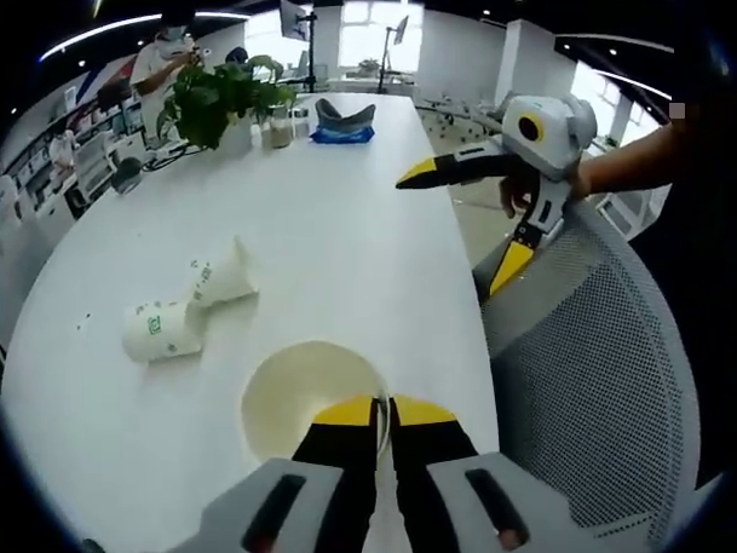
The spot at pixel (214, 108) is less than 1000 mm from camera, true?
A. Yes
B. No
A
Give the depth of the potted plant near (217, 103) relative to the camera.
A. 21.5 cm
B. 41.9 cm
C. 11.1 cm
B
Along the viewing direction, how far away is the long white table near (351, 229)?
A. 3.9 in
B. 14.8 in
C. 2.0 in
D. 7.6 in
B
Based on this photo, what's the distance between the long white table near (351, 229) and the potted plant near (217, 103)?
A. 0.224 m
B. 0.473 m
B
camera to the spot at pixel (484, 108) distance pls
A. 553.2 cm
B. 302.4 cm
B
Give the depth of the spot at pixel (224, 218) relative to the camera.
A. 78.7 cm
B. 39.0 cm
B
